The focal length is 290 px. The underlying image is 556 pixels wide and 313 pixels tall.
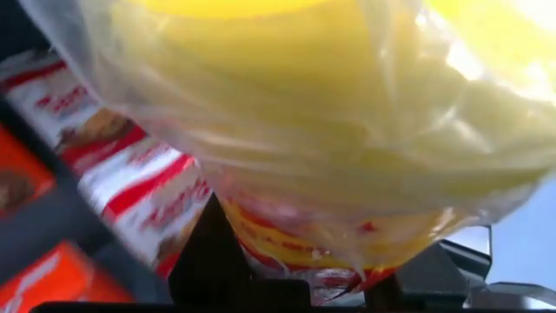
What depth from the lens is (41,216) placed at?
32.9 cm

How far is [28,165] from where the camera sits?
1.073 ft

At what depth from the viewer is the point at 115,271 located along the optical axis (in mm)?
304

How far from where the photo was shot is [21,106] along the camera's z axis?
29.4cm

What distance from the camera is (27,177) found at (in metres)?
0.33

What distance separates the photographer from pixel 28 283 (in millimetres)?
182

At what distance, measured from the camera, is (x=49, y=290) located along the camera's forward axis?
0.18 meters

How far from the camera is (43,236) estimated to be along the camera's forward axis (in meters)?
0.32
